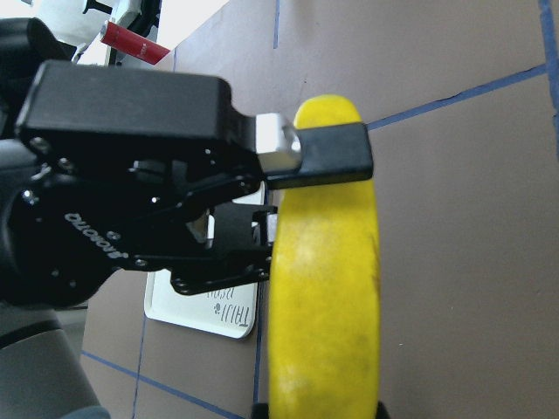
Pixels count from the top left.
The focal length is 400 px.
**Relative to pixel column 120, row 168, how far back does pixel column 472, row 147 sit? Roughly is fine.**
About 27cm

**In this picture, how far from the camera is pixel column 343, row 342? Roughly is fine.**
About 13cm

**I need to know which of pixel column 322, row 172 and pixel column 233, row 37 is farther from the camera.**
Pixel column 233, row 37

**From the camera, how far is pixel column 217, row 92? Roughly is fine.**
About 12cm

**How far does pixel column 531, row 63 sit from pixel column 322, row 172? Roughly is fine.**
About 35cm

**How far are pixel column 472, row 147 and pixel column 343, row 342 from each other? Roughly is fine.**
About 34cm

